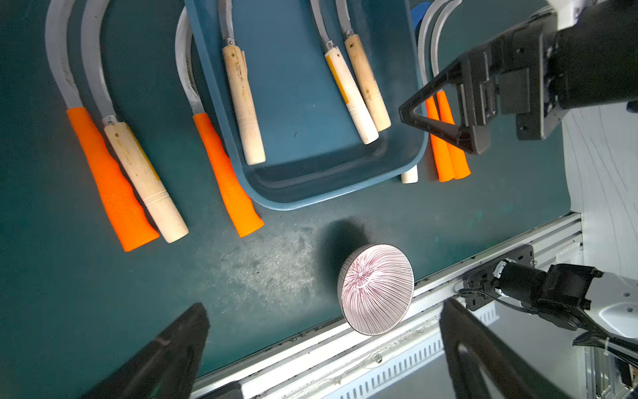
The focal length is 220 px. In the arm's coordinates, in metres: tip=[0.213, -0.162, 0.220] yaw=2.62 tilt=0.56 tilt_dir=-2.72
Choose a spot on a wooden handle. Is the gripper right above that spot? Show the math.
Wooden handle: pixel (233, 54)
Spot straight below the gripper: (260, 232)
Offset right in the picture ≈ -0.032 m
Offset up in the picture ≈ 0.197 m
Picture right, in the arm's axes = (cos(yaw), sin(yaw)) = (cos(2.62), sin(2.62)) = (-0.867, 0.498)
Picture up, in the arm's axes = (-sin(yaw), cos(yaw)) = (-0.498, -0.867)
Move = offset right × picture right + offset up × picture up = -0.032 × (-0.867, 0.498) + 0.197 × (-0.498, -0.867) = (-0.070, -0.187) m
New position = tip + move = (0.213, -0.162) + (-0.070, -0.187) = (0.143, -0.349) m
Length of the move = √((-0.070)² + (-0.187)²) = 0.200 m
Lined up (within 0.02 m)? 0.200 ≥ 0.02, so no
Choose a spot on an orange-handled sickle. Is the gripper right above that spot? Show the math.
Orange-handled sickle: pixel (136, 233)
Spot straight below the gripper: (260, 232)
Offset right in the picture ≈ -0.128 m
Offset up in the picture ≈ 0.010 m
Picture right, in the arm's axes = (cos(yaw), sin(yaw)) = (cos(2.62), sin(2.62)) = (-0.867, 0.498)
Picture up, in the arm's axes = (-sin(yaw), cos(yaw)) = (-0.498, -0.867)
Move = offset right × picture right + offset up × picture up = -0.128 × (-0.867, 0.498) + 0.010 × (-0.498, -0.867) = (0.106, -0.072) m
New position = tip + move = (0.213, -0.162) + (0.106, -0.072) = (0.319, -0.234) m
Length of the move = √(0.106² + (-0.072)²) = 0.128 m
Lined up (within 0.02 m)? 0.128 ≥ 0.02, so no
